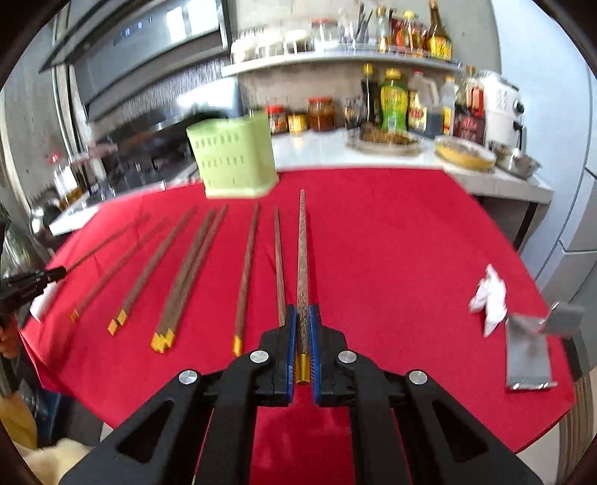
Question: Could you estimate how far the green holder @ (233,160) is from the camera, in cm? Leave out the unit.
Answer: 35.2

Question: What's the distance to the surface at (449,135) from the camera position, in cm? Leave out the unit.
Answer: 60.1

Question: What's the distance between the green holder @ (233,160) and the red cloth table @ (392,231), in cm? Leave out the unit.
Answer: 27.3

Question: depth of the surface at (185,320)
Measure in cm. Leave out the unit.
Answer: 20.6

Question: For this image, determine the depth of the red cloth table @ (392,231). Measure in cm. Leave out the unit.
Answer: 27.1

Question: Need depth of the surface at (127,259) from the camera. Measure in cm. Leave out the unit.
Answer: 29.8

